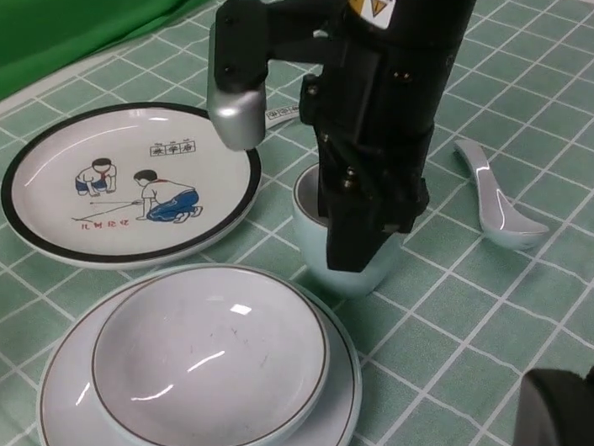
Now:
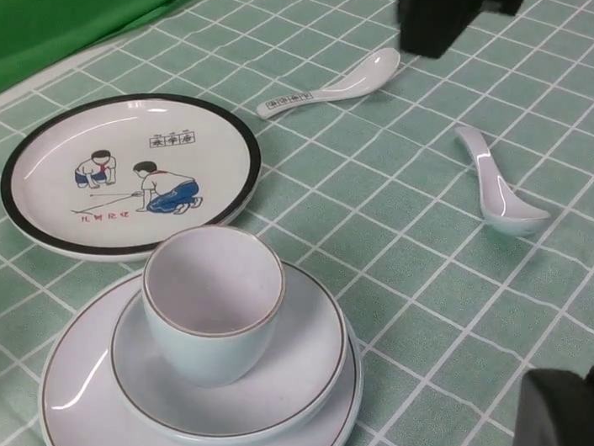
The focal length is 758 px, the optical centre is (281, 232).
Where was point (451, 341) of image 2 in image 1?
[449, 353]
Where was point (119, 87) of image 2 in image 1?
[120, 95]
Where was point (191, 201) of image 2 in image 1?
[191, 210]
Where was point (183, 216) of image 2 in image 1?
[183, 225]
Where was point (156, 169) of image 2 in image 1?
[156, 178]
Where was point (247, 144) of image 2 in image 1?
[248, 154]
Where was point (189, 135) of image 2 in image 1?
[190, 145]
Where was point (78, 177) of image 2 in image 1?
[79, 185]
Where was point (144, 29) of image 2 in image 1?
[146, 37]
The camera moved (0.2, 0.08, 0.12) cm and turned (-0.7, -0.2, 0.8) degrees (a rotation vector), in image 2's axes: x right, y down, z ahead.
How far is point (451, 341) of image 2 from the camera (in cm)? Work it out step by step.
In image 1: (449, 353)
Lens distortion: small
Corrected for the turn = (449, 353) rotated by (0.7, 0.2, -0.8) degrees = (453, 341)
Shift in x = 453 - 451 = 2 px, too small to triangulate
Estimated depth ~ 46.4 cm
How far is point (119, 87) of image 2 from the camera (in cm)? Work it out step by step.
In image 1: (120, 95)
Lens distortion: small
Corrected for the turn = (120, 95) rotated by (0.7, 0.2, -0.8) degrees = (120, 88)
Shift in x = 120 - 119 = 1 px, too small to triangulate
Estimated depth ~ 67.7 cm
